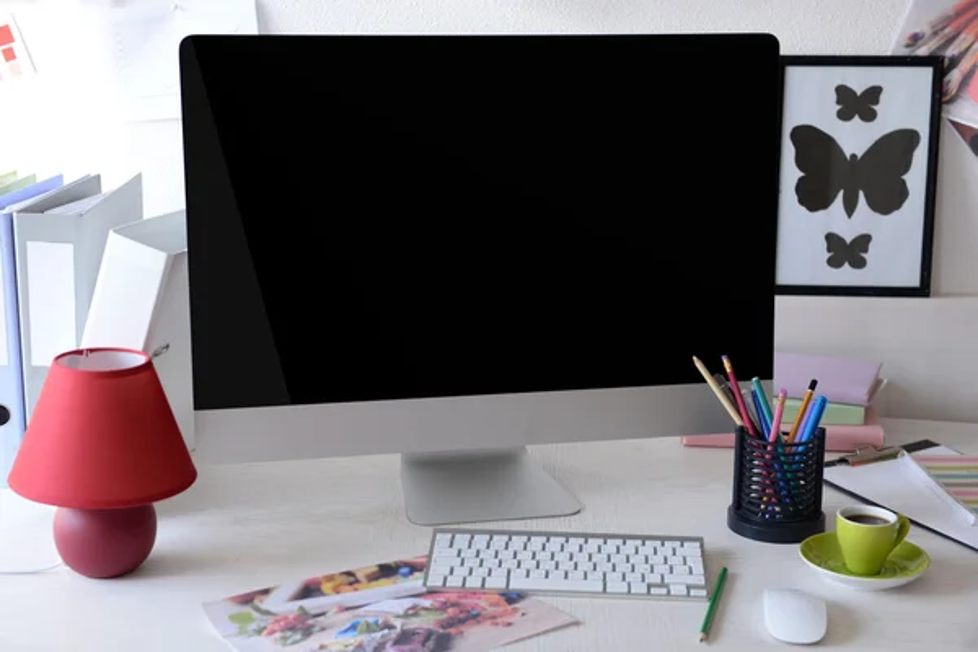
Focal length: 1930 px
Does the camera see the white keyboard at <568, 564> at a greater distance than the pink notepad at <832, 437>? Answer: no
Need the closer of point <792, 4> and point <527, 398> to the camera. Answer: Point <527, 398> sits closer.
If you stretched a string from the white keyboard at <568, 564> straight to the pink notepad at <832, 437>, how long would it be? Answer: Roughly 50 centimeters.
